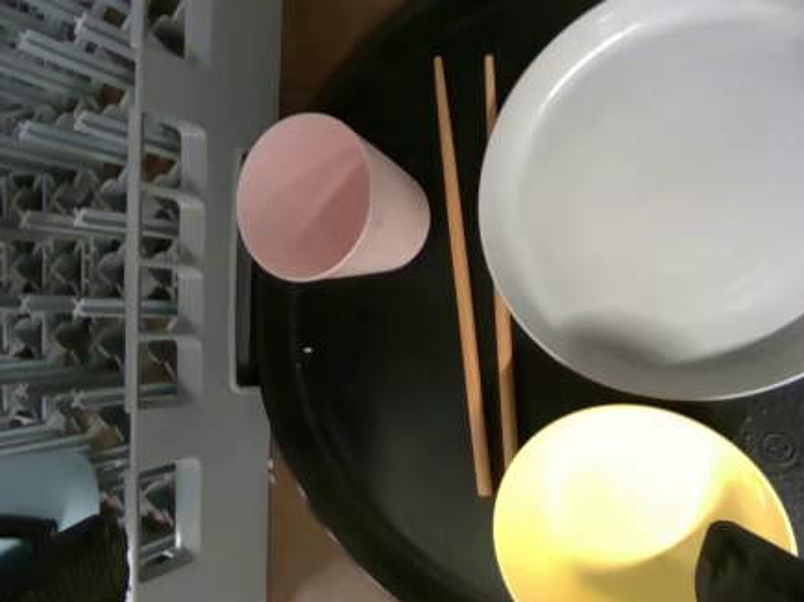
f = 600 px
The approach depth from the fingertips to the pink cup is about 8.8 in.
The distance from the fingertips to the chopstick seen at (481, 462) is 9.3 in.
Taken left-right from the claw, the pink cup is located 1.5 in to the left.
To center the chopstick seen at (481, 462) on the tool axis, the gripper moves 1.5 in to the right and 5.0 in down.
